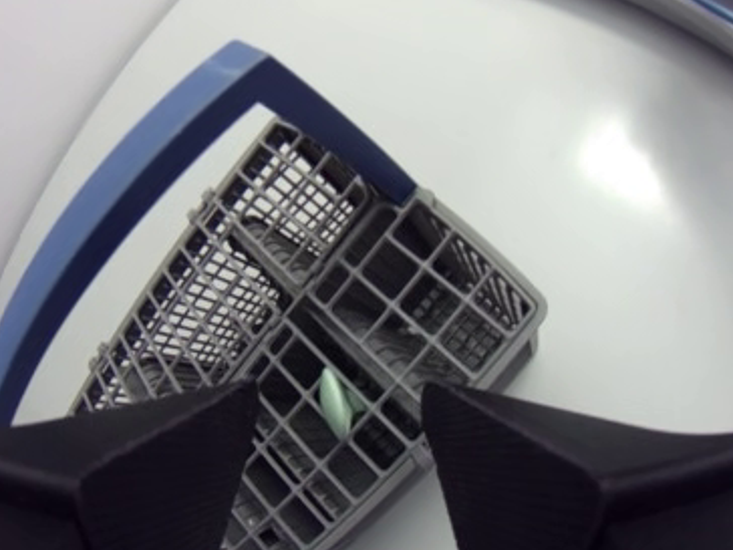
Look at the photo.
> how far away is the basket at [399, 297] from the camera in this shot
0.157 m
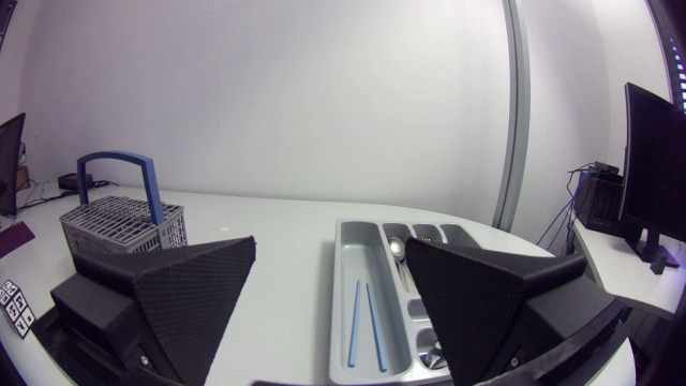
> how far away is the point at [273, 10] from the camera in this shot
0.657 m
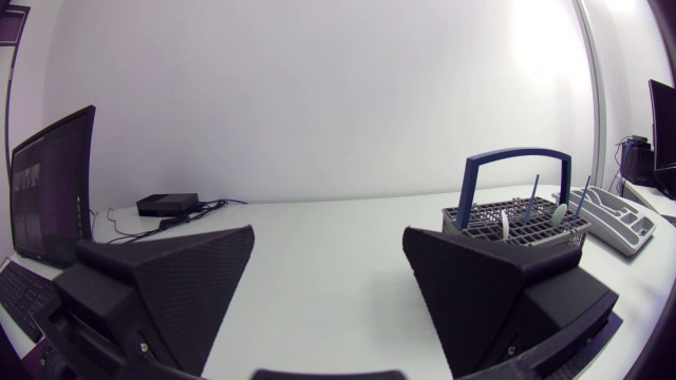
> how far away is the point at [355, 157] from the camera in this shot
0.783 m
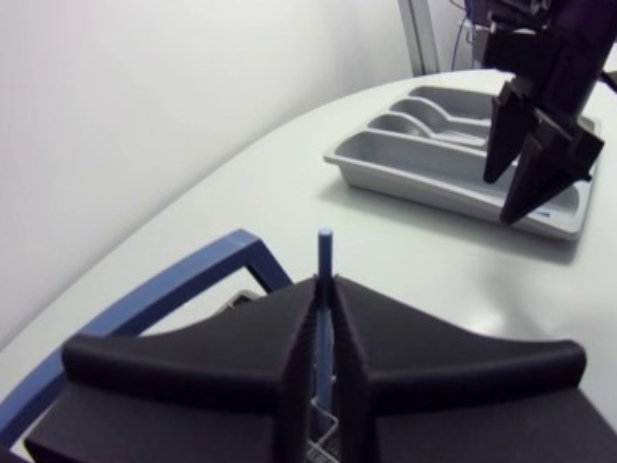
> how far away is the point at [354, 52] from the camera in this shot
0.966 m
